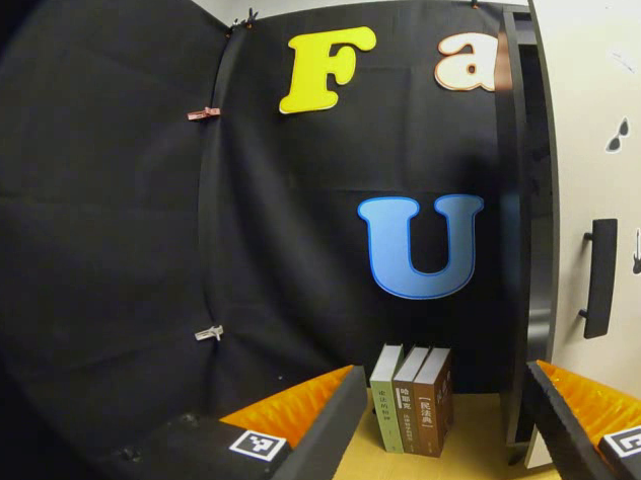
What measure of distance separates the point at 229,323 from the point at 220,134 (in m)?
0.62

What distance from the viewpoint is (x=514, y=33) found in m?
0.32

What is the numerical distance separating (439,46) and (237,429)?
1.03m

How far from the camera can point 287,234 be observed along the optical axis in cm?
90.9

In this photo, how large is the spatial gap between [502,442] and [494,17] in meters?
1.37

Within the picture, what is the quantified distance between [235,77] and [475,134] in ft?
2.60

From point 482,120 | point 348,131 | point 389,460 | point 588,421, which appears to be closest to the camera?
point 588,421

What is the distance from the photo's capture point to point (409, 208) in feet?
2.71

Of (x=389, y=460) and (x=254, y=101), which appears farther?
(x=254, y=101)

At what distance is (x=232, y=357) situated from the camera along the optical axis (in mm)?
926

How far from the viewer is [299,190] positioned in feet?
3.00

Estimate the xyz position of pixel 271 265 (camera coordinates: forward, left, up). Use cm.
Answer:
(92.3, 14.4, -8.3)

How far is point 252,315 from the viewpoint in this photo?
0.94 meters

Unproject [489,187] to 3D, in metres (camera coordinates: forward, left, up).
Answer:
(0.749, -0.434, 0.155)

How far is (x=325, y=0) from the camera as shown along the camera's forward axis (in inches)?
33.64

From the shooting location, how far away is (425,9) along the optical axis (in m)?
0.75

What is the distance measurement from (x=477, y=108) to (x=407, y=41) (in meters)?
0.33

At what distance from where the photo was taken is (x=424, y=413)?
1.712 feet

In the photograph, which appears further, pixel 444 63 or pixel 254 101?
pixel 254 101

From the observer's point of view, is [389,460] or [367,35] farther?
[367,35]

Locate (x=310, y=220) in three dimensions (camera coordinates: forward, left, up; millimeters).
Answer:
(910, 28, 61)

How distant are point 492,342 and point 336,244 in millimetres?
545

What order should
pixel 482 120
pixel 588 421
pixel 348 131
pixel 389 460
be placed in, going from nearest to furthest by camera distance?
pixel 588 421, pixel 389 460, pixel 482 120, pixel 348 131
